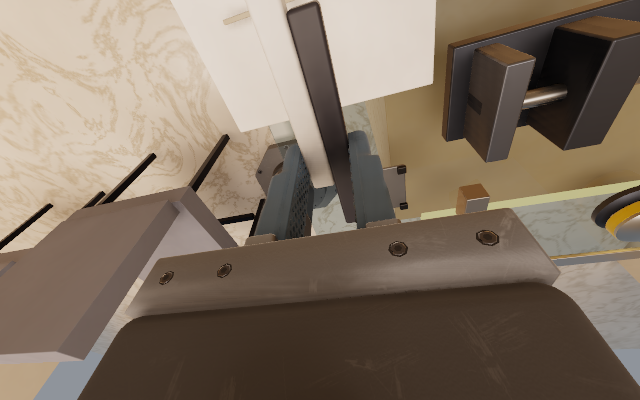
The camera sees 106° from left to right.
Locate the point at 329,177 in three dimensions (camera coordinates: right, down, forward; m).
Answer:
(0.006, -0.014, 0.150)

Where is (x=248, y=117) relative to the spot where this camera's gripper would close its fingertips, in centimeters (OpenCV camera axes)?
(-8.8, -6.5, 12.6)

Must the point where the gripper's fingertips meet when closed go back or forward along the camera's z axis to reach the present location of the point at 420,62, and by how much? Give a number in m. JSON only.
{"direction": "forward", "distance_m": 0.082}

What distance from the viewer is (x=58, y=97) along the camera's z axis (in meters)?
1.09

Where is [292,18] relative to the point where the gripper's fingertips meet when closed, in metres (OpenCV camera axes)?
(-0.016, -0.042, -0.055)

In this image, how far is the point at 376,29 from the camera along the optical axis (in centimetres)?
21.7

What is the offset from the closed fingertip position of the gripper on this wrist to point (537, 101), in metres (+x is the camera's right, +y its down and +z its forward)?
(0.185, -0.056, 0.059)

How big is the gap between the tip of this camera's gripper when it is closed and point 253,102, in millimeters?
158

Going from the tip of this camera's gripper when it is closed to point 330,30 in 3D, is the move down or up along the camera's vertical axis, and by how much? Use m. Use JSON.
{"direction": "up", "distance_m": 0.123}

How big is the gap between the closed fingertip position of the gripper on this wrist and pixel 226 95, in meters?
0.17

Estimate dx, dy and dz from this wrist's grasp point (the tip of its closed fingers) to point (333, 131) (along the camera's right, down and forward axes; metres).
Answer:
(0.002, -0.006, -0.022)

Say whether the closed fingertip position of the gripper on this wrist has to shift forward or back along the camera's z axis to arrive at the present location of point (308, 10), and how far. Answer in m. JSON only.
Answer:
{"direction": "back", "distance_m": 0.057}

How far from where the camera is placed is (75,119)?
1160 mm

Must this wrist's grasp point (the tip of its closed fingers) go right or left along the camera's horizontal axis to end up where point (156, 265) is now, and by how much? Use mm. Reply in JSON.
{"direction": "left", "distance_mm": 61}

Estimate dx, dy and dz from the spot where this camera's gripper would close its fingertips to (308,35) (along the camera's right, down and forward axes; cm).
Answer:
(-1.0, -3.8, -5.1)

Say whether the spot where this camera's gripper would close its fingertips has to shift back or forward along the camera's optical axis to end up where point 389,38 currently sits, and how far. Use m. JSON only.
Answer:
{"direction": "forward", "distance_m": 0.069}

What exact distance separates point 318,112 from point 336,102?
10mm

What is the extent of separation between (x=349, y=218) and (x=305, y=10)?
0.12 metres

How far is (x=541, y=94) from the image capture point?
20.9 cm
